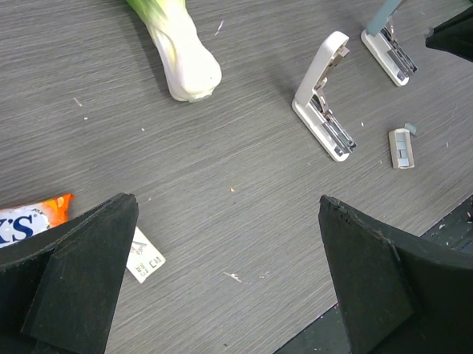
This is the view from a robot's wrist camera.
The TCP must translate sideways to align with the pale blue stapler near <378, 37>, by 21.7 cm right.
Along the gripper's pointing direction, the pale blue stapler near <378, 37> lies ahead of the fingertips by 34.9 cm.
